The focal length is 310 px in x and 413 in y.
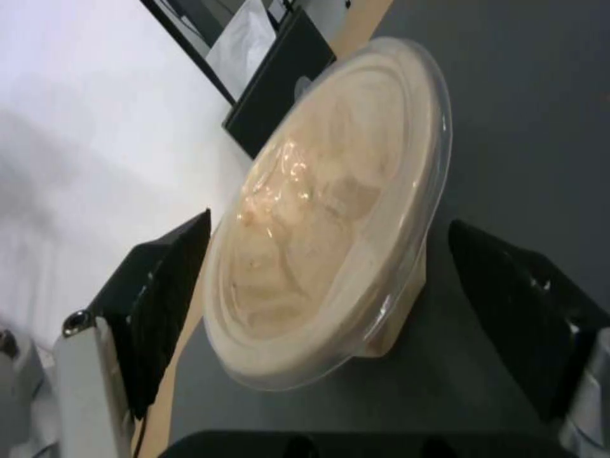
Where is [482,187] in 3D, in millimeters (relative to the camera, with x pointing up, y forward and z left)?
(18, 167, -96)

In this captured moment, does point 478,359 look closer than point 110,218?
Yes

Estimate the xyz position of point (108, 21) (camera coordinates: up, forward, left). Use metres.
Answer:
(0.288, 0.559, 0.359)

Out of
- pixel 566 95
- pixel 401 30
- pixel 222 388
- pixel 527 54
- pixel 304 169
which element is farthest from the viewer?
pixel 401 30

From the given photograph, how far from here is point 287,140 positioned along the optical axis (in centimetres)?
25.4

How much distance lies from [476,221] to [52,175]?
700 millimetres

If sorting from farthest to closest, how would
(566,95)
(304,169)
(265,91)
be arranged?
(265,91) > (304,169) > (566,95)

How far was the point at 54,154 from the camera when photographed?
0.57m

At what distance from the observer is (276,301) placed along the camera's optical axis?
0.19 meters

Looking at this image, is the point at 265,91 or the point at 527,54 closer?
the point at 527,54

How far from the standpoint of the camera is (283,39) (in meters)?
0.49

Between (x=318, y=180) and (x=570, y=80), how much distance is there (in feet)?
0.50

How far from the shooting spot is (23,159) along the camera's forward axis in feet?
1.82

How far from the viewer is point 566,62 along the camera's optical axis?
0.16 m

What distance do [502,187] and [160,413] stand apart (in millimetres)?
406

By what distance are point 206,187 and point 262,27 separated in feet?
0.87

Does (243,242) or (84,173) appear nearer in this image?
(243,242)

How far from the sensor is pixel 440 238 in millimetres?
173

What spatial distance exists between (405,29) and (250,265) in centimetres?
27.4

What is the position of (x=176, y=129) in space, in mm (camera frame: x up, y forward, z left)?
(154, 620, 258)

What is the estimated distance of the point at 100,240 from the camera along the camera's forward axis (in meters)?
0.61

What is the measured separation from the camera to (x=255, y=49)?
20.93 inches

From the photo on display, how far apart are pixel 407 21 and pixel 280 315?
312mm
